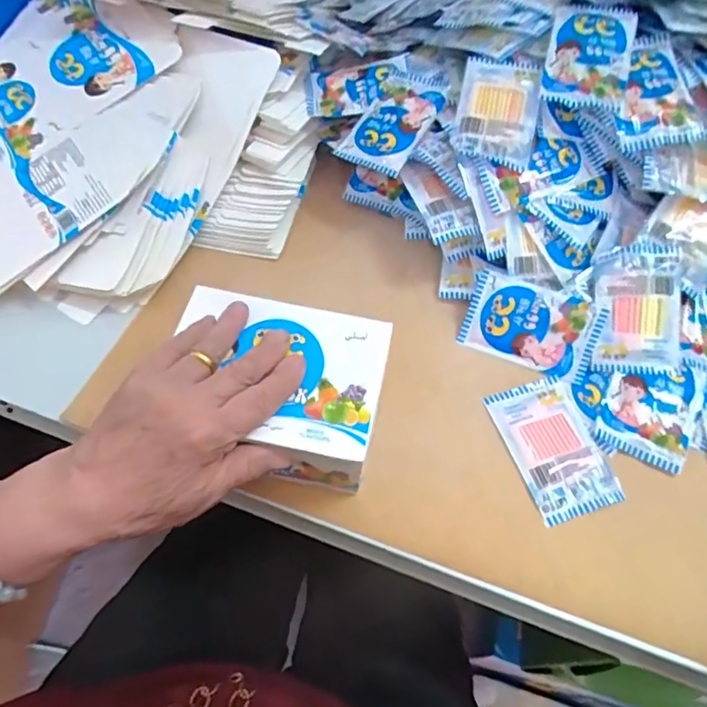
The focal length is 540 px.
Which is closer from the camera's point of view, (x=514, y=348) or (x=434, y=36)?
(x=514, y=348)

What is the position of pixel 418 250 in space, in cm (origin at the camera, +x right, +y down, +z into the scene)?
(6.0, -9.5, 49.5)

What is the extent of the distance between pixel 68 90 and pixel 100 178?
0.403 feet

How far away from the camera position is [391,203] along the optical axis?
20.04 inches

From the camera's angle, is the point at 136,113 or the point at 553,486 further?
the point at 136,113

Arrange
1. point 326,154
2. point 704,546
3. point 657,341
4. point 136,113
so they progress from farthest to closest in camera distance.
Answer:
point 326,154 > point 136,113 > point 657,341 > point 704,546

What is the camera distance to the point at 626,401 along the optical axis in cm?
41.7

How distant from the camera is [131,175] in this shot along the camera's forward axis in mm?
443

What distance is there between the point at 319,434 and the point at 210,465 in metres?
0.067

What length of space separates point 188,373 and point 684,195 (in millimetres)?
401

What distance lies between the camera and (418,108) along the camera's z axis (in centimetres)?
47.9

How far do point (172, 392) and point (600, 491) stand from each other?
30.3 centimetres

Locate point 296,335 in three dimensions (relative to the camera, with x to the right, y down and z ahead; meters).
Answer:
(-0.039, -0.012, 0.364)

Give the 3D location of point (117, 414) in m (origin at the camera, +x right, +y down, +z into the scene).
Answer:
(-0.135, 0.035, 0.308)

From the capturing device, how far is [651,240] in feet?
1.430

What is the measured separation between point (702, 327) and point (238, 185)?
417 millimetres

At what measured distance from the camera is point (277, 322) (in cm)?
36.8

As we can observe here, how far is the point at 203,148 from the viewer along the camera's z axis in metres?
0.486

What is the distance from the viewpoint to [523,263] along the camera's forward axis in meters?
0.446

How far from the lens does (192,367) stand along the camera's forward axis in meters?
0.324

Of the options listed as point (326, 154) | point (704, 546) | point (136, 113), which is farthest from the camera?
point (326, 154)

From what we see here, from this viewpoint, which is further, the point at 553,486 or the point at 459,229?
the point at 459,229

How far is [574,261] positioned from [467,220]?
96 mm
